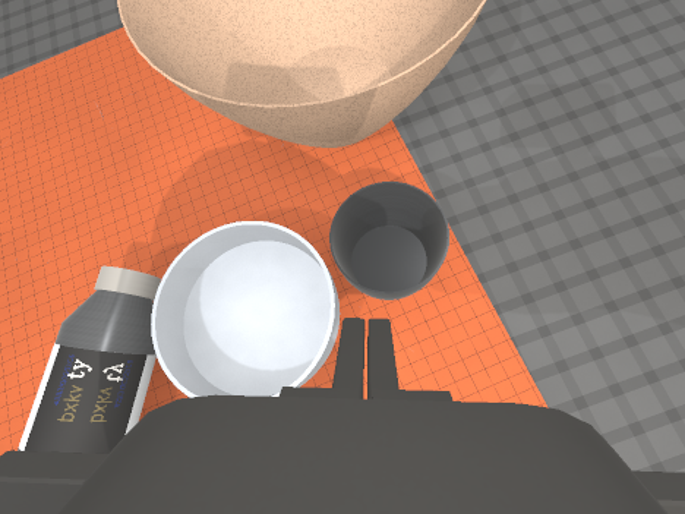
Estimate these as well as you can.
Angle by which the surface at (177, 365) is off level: 88°
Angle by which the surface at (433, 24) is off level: 61°
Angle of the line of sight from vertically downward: 19°
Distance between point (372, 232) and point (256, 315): 87 millimeters
